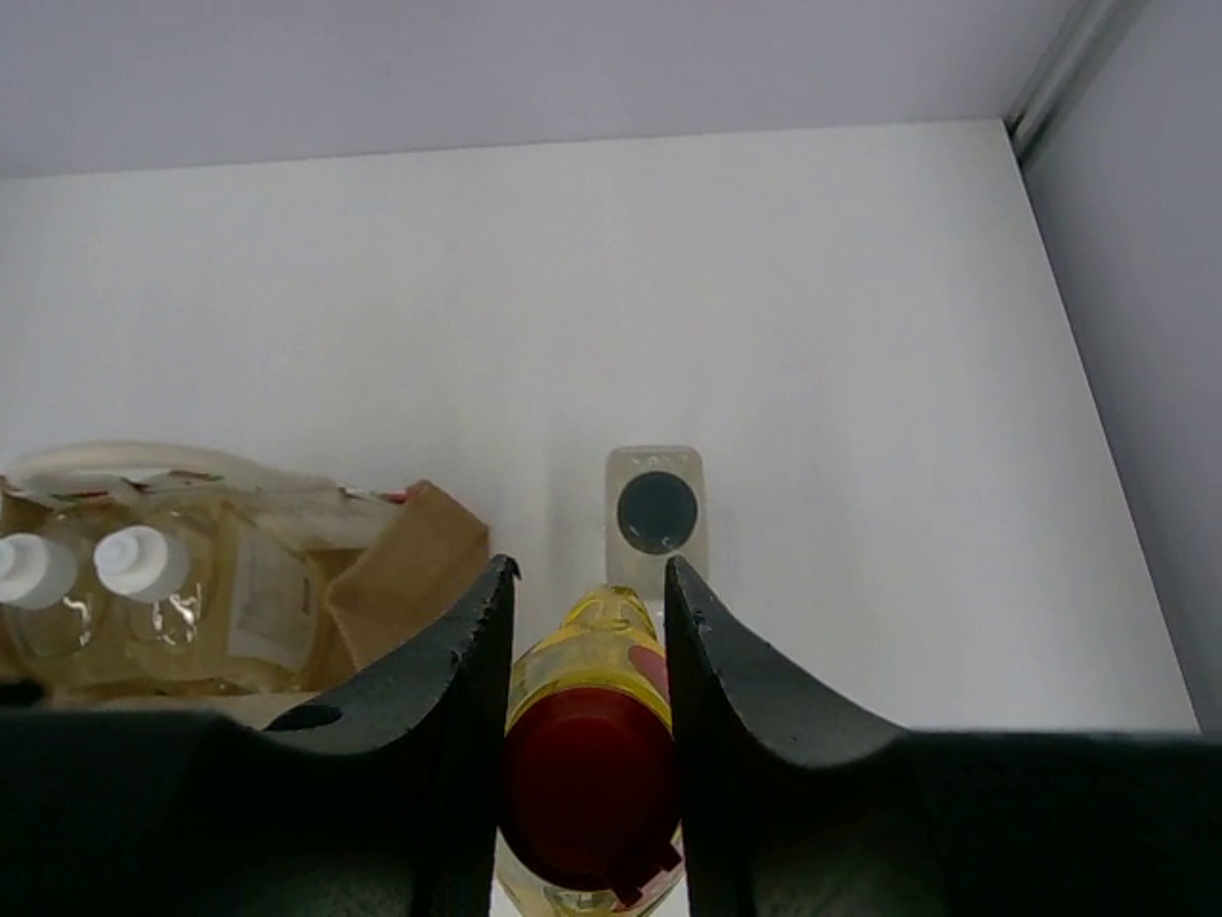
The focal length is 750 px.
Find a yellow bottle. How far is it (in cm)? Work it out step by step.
Location: (214, 600)
Endpoints: (204, 493), (210, 692)
Span in the image = √((210 − 204)² + (692 − 493)²) = 199 px
Real span ≈ 9.8 cm
Depth = focal length × real span / span in the image = 750 × 9.8 / 199 = 36.9 cm
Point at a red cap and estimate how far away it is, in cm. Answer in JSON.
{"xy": [587, 765], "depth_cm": 9.6}
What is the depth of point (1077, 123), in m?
0.58
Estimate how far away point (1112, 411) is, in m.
0.56
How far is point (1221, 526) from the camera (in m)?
0.47
